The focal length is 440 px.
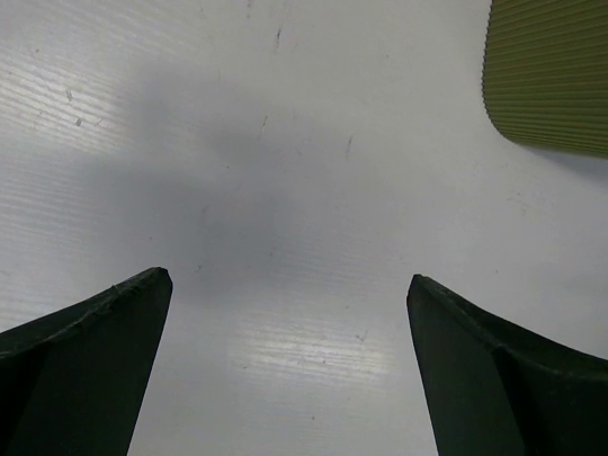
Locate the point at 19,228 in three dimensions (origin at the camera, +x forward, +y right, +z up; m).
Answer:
(0.254, -0.165, 0.000)

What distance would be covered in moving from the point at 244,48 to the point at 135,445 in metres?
0.279

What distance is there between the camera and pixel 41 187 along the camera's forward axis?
9.98 inches

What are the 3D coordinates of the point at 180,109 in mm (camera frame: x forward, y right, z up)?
(269, -75, 72)

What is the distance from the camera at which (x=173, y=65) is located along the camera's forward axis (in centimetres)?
26.2

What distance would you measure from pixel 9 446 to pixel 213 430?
11.21 inches

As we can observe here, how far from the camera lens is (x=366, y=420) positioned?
377 mm

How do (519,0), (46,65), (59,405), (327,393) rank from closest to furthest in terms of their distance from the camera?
(59,405), (46,65), (519,0), (327,393)

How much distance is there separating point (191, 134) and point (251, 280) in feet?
0.350

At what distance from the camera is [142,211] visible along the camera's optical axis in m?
0.275

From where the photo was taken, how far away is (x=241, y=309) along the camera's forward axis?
313 millimetres

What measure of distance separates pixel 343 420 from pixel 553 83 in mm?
297

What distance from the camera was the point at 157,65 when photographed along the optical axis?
0.259 m

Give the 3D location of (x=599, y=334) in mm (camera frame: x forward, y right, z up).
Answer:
(459, 311, -113)

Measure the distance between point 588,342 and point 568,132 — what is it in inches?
10.92

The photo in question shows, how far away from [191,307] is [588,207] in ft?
1.200

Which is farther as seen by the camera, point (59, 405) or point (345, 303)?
point (345, 303)

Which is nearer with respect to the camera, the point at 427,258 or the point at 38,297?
the point at 38,297

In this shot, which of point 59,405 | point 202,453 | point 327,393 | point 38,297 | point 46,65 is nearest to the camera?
point 59,405

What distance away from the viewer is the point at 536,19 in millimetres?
288

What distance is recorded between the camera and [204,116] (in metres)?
0.275

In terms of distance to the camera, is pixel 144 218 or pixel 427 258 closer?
pixel 144 218

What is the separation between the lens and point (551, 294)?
1.373ft
